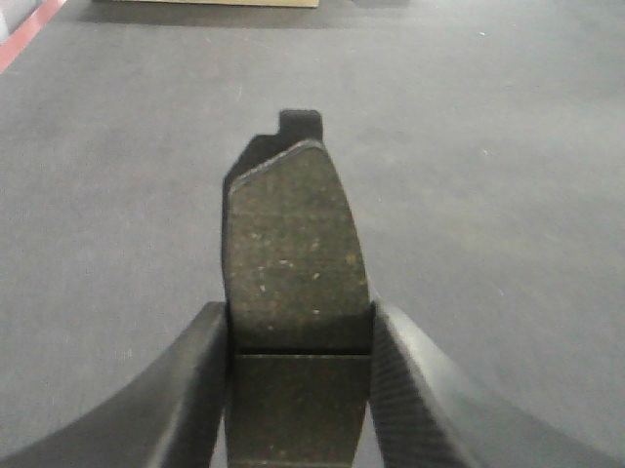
Question: Which sits in front relative to the camera, point [278, 54] or point [483, 149]?
Answer: point [483, 149]

Question: What depth does the camera see point [123, 293] at? Give it in cm.
Answer: around 41.7 cm

Question: What's the camera's distance to point [205, 384]? Give it in cm.
Answer: around 9.3 cm

Question: Judge whether point [120, 330] lies more than 83 cm away from the camera.
Answer: no

Question: From where this photo was taken, how far away is point [109, 188]? Give it in cm.
Answer: around 51.9 cm

Question: Please report the distance between the lens and point [90, 265]. Give it in cm.
Answer: around 44.2 cm

Question: Measure how far point [90, 265] and point [483, 149] are from each other. Give it in cm.
Answer: around 46.0 cm

